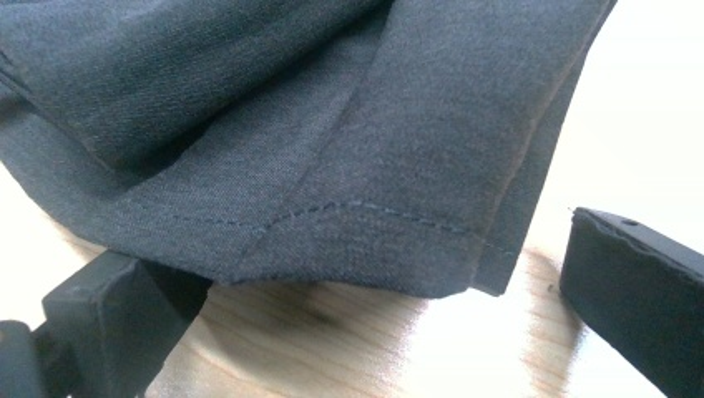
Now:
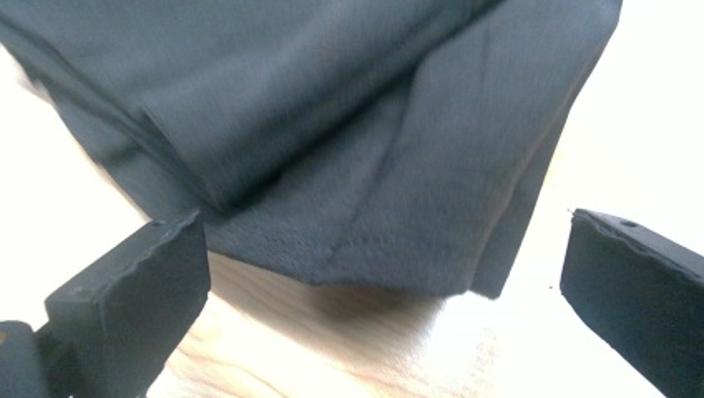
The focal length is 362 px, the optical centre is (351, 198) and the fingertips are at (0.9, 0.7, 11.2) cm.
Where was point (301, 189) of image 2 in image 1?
[234, 148]
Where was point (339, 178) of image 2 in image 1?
[287, 132]
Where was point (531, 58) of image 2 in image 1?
out of view
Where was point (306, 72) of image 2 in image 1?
out of view
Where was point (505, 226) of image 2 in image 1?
[510, 201]
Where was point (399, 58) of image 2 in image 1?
out of view
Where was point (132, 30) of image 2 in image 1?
out of view
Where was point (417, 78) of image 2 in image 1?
[396, 8]
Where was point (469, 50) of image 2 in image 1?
out of view
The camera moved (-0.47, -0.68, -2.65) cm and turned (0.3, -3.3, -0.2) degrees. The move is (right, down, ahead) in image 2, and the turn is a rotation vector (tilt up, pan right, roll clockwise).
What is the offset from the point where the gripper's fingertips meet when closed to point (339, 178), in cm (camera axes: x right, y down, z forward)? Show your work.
In image 1: (287, 132)
Lens distortion: small
Without the rotation = (287, 132) rotated by (-0.3, 3.3, 0.2) degrees = (309, 134)
Parallax in y = 134 - 178 = -44 px
Pixels from centre = 134 - 198 = -64 px
Depth = (focal length · move down - pixels from centre · move ahead) / parallax = (362 · (-0.68) - (-64) · (-2.65)) / (-44) = (-246.16 - 169.6) / (-44) = -415.76 / (-44) = 9.4 cm
Right of the camera = (x - centre x) · depth / focal length = (339 - 351) · 9.4 / 362 = -0.3 cm
Down from the camera = (y - centre y) · depth / focal length = (178 - 198) · 9.4 / 362 = -0.5 cm
Offset = (right, down, depth) - fingertips = (-0.3, -0.5, 9.4) - (0.9, 0.7, 11.2) = (-1.2, -1.2, -1.8) cm
Between the fingers? maybe
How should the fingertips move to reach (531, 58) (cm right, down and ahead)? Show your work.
In image 1: out of view, so can't triangulate
Estimated depth ≈ 11.4 cm
Right of the camera = (x - centre x) · depth / focal length = (531 - 351) · 11.4 / 362 = 5.7 cm
Down from the camera = (y - centre y) · depth / focal length = (58 - 198) · 11.4 / 362 = -4.4 cm
Offset = (right, down, depth) - fingertips = (5.7, -4.4, 11.4) - (0.9, 0.7, 11.2) = (4.8, -5.1, 0.2) cm
Between the fingers? no
